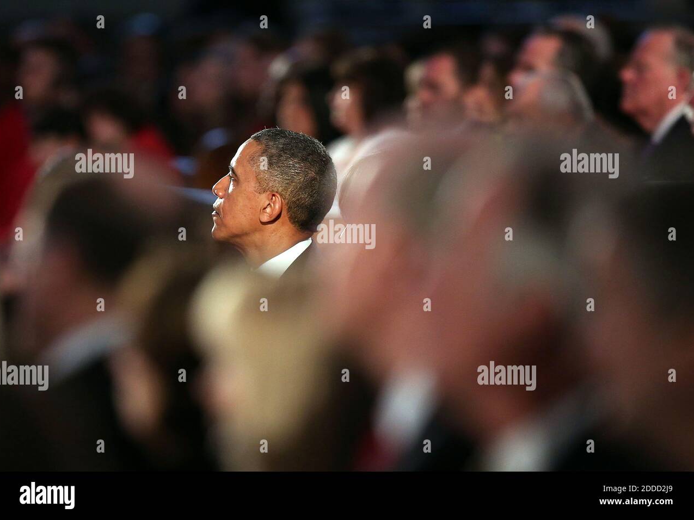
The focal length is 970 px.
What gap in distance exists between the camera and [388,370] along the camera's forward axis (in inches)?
114

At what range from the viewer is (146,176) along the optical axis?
3226mm

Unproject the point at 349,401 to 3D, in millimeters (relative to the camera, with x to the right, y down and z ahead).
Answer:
(8, 433, 2957)

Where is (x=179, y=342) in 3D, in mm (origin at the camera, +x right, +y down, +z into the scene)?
(-528, 262, 3048)

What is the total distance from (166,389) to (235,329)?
0.95 feet

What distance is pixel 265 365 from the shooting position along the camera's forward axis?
9.56 ft

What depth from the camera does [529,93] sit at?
2973mm

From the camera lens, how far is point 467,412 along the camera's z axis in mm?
2920

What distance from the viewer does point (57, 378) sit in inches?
121

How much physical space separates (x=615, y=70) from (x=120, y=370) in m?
1.84

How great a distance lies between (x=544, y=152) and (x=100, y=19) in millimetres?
2479

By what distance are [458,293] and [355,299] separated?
0.32 meters

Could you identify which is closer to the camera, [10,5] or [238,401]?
[238,401]

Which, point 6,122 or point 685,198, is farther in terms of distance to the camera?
point 6,122

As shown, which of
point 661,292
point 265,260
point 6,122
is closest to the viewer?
point 265,260

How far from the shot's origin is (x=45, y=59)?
12.3ft

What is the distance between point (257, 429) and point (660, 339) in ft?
4.06

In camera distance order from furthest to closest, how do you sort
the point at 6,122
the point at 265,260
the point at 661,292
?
the point at 6,122 > the point at 661,292 > the point at 265,260

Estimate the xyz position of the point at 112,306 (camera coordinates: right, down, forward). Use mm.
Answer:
(-748, 148, 3083)

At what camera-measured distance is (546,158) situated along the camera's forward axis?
293cm

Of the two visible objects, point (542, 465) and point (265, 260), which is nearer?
point (265, 260)

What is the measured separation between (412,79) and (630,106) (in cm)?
70

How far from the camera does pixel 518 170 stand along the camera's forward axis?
2.90m
